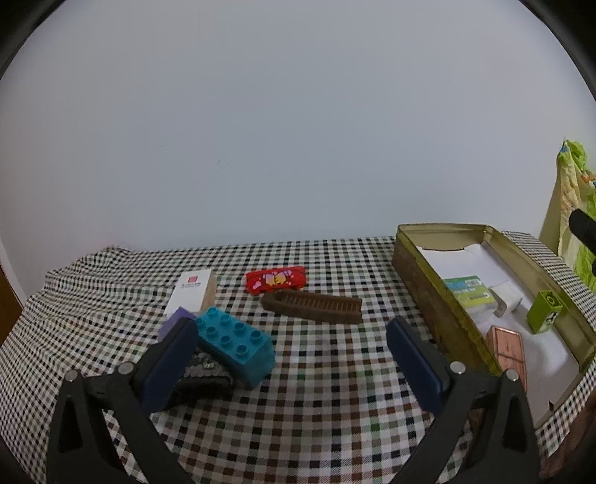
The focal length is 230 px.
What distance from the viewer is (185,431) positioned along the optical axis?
11.3 centimetres

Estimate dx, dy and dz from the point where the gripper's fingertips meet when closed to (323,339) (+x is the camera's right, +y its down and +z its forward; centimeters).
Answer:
(2.8, 4.3, 6.2)

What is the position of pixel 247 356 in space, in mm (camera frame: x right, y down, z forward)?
(-30, 69, 139)

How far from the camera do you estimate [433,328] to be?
0.18 meters

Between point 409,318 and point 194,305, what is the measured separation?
0.21m

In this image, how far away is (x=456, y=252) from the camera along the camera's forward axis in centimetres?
28.4

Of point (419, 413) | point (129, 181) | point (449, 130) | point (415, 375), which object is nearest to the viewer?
point (415, 375)

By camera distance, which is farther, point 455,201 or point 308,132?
point 455,201

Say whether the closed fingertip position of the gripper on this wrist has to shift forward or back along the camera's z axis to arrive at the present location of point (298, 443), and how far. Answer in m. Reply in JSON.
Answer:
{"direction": "back", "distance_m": 0.019}

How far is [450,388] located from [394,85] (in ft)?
1.19

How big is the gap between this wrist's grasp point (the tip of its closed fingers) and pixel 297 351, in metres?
0.07

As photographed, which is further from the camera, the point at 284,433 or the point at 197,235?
the point at 197,235

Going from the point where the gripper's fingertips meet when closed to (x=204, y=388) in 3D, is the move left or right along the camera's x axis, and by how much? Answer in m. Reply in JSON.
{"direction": "left", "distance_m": 0.063}

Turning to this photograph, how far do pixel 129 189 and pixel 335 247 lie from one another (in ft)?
1.24

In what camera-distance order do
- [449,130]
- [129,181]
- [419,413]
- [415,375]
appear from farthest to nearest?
[129,181]
[449,130]
[419,413]
[415,375]

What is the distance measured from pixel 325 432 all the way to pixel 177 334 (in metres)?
0.12

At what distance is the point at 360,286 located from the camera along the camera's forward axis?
0.25m

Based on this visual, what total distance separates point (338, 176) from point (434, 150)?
0.17 m

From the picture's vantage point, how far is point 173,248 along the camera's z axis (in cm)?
38.1

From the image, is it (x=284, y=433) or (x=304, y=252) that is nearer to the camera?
(x=284, y=433)

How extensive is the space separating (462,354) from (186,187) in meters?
0.41

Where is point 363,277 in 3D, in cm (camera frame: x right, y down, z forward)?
(8.6, 3.1, 26.8)

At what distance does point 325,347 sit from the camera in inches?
7.25

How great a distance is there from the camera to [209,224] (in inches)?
14.28

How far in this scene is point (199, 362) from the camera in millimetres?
143

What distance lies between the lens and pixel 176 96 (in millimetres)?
258

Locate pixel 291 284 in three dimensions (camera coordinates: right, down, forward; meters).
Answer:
(0.000, 0.033, 0.234)
